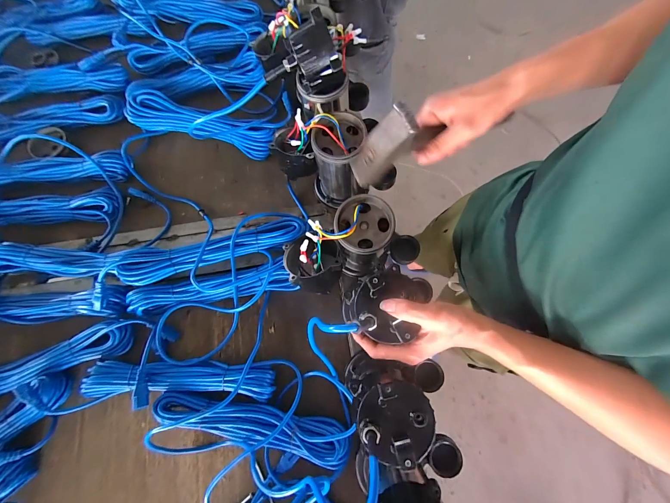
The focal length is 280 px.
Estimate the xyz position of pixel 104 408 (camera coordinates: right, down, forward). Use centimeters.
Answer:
(-46.1, 31.4, 56.7)

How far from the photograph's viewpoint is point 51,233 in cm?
64.1

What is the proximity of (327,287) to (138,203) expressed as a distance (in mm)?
506

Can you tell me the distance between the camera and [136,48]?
70.1 cm

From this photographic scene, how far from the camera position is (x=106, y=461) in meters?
0.537

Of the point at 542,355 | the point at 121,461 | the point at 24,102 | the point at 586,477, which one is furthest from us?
the point at 586,477

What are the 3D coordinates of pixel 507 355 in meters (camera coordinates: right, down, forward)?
(0.195, 0.117, 0.320)

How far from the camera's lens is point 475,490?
1144mm

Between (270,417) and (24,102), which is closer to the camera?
(270,417)

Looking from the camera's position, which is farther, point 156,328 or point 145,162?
point 145,162

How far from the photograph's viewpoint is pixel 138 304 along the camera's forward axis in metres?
0.539

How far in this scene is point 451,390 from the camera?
123.4cm

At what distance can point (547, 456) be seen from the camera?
114.2cm

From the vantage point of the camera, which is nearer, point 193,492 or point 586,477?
point 193,492

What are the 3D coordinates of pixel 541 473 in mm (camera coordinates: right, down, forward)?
(831, 893, 1139)

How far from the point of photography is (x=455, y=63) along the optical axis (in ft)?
5.963

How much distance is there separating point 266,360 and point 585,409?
45.7cm

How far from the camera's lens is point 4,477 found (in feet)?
1.635

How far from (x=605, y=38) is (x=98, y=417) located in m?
0.973

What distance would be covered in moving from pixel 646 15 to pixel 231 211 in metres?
0.672

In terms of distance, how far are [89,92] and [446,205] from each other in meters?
1.407

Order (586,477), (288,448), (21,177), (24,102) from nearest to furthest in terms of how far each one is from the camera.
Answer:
(288,448) → (21,177) → (24,102) → (586,477)

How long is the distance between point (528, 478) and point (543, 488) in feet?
0.196
